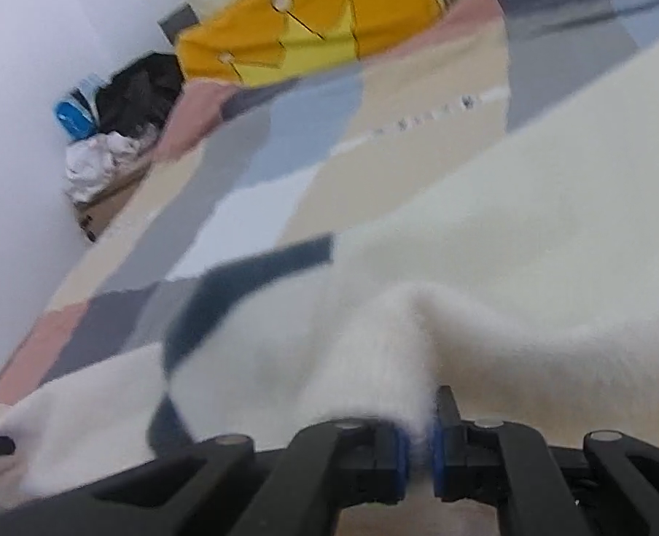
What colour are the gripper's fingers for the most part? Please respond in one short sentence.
The gripper's fingers are mostly black.
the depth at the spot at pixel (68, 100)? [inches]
58.2
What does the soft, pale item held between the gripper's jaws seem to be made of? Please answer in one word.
Fabric
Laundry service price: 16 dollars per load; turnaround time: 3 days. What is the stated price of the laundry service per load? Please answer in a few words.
16 dollars per load
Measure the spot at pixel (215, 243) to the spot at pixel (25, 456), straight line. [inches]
13.1
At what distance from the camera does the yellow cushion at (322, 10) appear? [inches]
40.6
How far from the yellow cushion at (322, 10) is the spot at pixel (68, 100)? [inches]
35.8
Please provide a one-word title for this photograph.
Grasping
